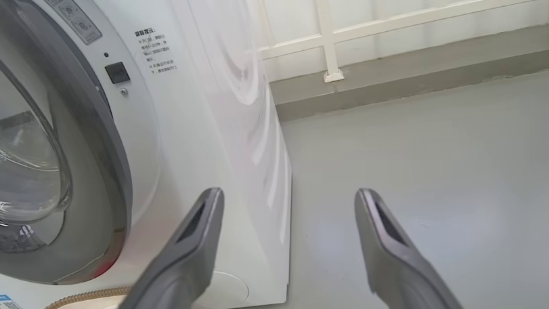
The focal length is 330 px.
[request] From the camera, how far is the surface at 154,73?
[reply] 37.7cm
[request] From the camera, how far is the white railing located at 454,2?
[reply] 125.0cm
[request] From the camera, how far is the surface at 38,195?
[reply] 49.4cm
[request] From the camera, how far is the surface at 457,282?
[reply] 57.0cm
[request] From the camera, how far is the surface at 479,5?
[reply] 120.2cm
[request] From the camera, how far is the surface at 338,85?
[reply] 128.8cm
